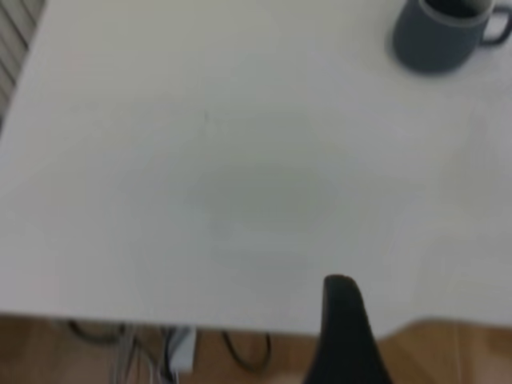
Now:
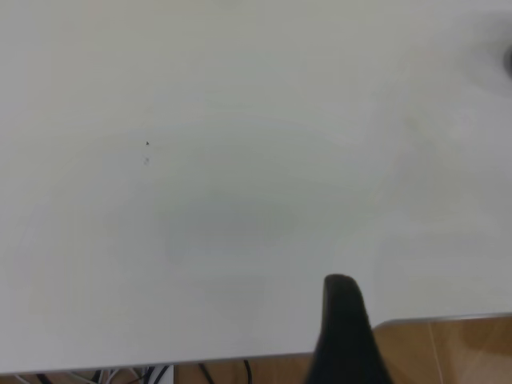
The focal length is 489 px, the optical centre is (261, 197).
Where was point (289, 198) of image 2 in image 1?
[340, 180]
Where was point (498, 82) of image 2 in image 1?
out of view
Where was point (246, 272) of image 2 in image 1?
[288, 248]
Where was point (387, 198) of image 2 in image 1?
[442, 193]
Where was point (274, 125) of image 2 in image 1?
[334, 104]
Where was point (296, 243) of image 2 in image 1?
[342, 227]
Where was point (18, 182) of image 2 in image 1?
[78, 131]
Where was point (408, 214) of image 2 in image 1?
[461, 212]
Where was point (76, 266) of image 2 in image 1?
[124, 220]
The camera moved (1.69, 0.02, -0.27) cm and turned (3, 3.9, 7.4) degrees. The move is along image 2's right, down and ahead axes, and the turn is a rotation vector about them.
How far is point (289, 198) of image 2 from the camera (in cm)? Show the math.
Same point in image 1: (340, 180)
Lens distortion: small
Corrected for the turn = (340, 180) rotated by (-3, -3.9, -7.4) degrees = (305, 198)
Parallax in x = 305 − 289 = 16 px
Pixels from centre = 305 − 261 = 44 px
Depth = (focal length × move right − pixels from centre × move ahead) / parallax = (489 × 1.69 − 44 × (-0.27)) / 16 = (826.41 − (-11.88)) / 16 = 838.29 / 16 = 52.4 cm
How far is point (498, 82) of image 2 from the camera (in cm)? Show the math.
Same point in image 1: out of view, so can't triangulate
Depth ≈ 59.2 cm
